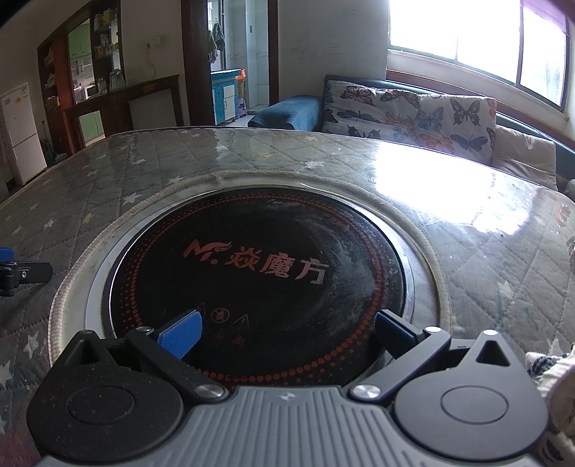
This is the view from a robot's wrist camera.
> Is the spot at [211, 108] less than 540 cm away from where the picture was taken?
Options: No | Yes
Yes
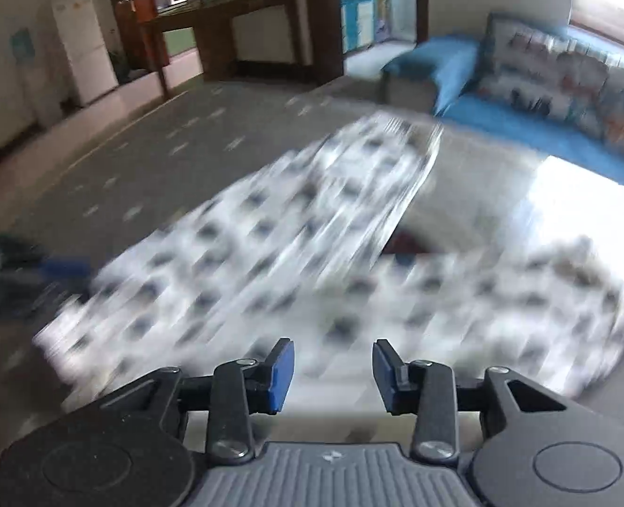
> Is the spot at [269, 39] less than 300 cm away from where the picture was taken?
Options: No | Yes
Yes
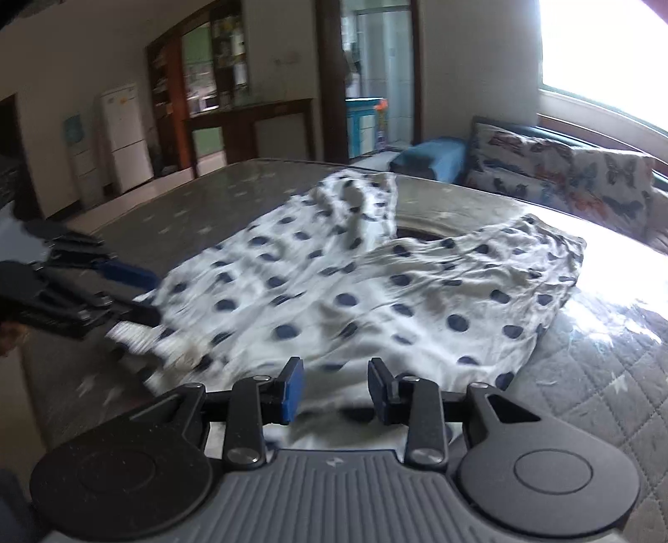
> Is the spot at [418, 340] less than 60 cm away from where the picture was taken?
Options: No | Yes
Yes
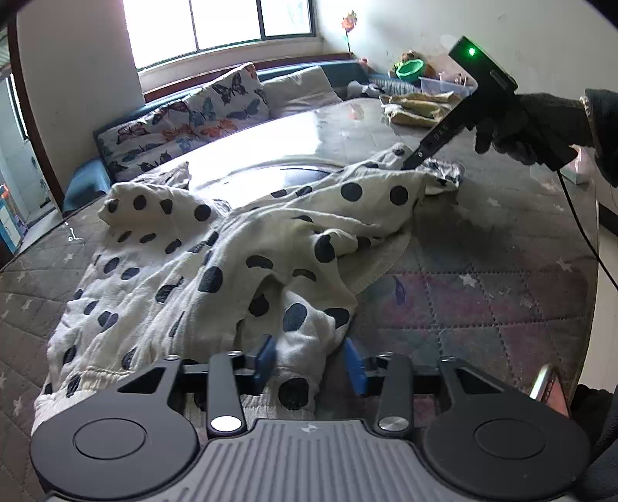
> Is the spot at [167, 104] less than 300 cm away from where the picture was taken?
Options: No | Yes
Yes
